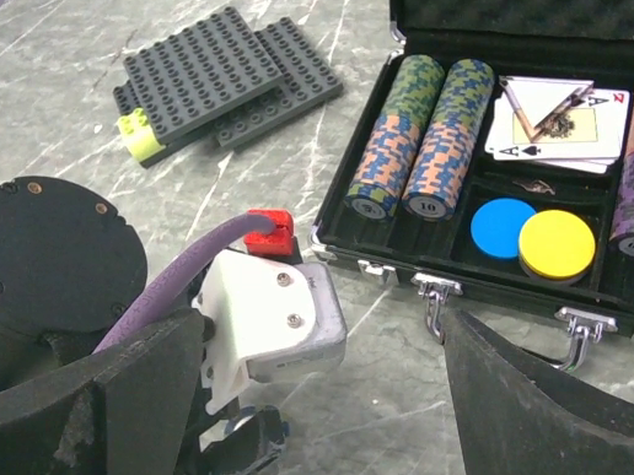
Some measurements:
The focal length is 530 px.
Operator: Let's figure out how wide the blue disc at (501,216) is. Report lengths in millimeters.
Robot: about 35 mm
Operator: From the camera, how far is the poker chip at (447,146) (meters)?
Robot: about 0.396 m
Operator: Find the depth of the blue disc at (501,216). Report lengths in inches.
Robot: about 15.6 in
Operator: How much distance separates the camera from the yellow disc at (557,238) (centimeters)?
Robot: about 36.8 cm
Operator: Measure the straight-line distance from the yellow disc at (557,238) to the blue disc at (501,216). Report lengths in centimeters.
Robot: about 4.5 cm
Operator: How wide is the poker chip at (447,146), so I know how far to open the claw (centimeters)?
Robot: about 3.6 cm
